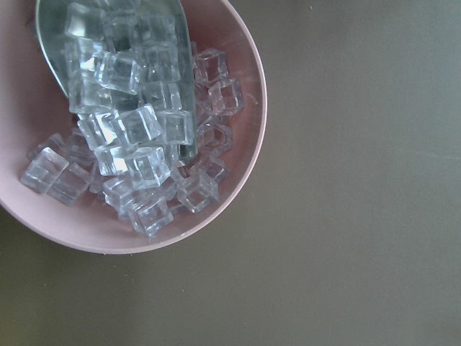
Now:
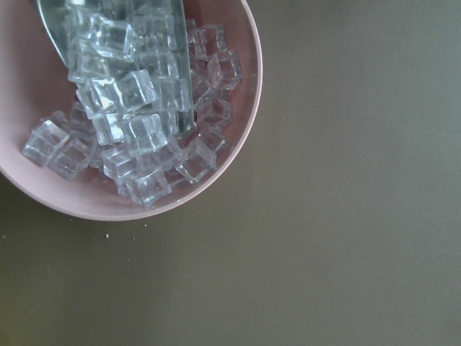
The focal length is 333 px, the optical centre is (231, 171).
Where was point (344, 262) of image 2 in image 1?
[334, 277]
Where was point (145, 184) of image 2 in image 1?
[147, 214]
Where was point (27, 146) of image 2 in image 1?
[26, 174]
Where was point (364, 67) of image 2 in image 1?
[359, 89]
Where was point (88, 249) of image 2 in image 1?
[85, 265]
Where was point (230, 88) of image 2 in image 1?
[231, 114]
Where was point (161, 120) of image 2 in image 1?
[164, 152]
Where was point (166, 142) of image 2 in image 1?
[168, 173]
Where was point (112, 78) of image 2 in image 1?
[115, 111]
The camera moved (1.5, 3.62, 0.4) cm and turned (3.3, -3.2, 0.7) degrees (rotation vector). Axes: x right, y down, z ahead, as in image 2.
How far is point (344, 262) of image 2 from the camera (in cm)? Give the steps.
Match in image 1: (334, 277)
Lens distortion: small
With the camera's turn undone = (334, 277) rotated by (-3.3, 3.2, -0.7) degrees = (359, 299)
Parallax in y = 299 - 262 = 37 px
Pixels from centre = 299 - 171 = 128 px
Depth = (focal length × move down - pixels from centre × move ahead) / parallax = (333 × 3.62 - 128 × 0.4) / 37 = (1205.46 - 51.2) / 37 = 1154.26 / 37 = 31.2 cm
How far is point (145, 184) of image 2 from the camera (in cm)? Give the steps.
Match in image 1: (147, 214)
Lens distortion: small
With the camera's turn undone = (147, 214) rotated by (-3.3, 3.2, -0.7) degrees = (167, 234)
Parallax in y = 234 - 184 = 50 px
Pixels from centre = 234 - 171 = 63 px
Depth = (focal length × move down - pixels from centre × move ahead) / parallax = (333 × 3.62 - 63 × 0.4) / 50 = (1205.46 - 25.2) / 50 = 1180.26 / 50 = 23.6 cm
